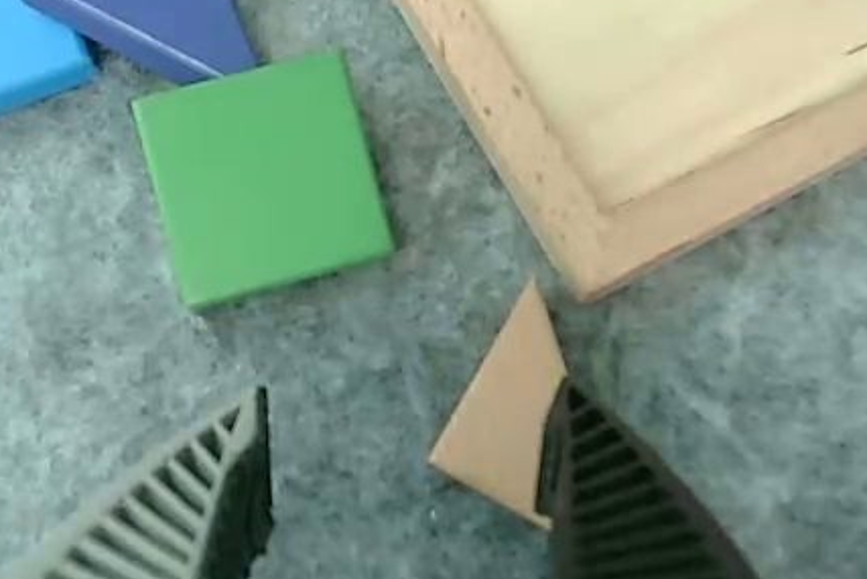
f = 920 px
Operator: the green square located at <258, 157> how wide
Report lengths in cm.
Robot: 3.0
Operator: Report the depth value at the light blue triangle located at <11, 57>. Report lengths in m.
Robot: 0.147
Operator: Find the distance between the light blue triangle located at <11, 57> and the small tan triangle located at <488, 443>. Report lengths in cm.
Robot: 9.5
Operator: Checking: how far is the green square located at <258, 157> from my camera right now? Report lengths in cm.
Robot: 13.1
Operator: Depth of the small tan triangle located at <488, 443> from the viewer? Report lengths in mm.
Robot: 128
